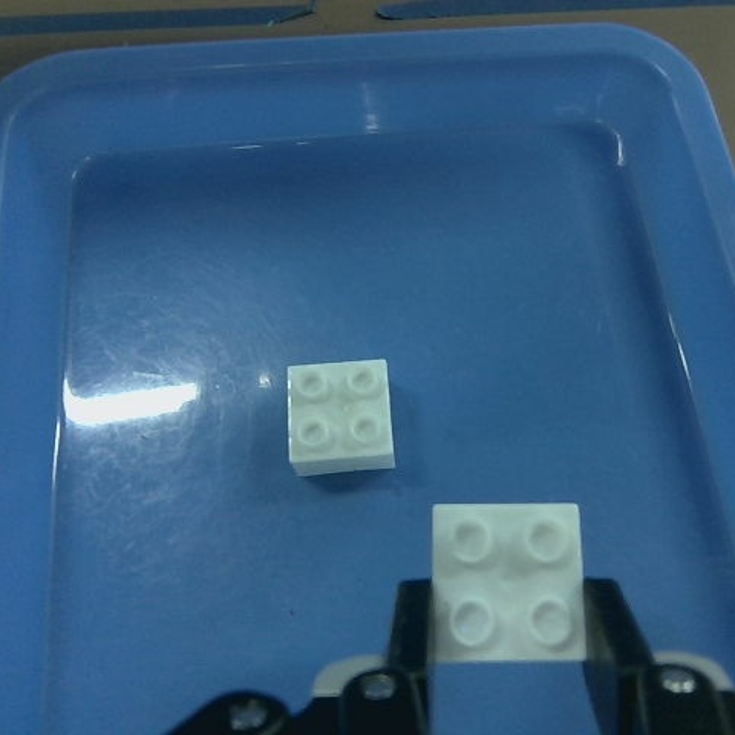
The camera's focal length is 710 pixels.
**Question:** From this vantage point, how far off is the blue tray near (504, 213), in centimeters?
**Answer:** 28

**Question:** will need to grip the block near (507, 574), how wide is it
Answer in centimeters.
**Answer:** 3

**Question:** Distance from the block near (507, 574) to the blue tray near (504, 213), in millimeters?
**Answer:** 165

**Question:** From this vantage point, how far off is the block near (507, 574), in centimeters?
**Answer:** 15

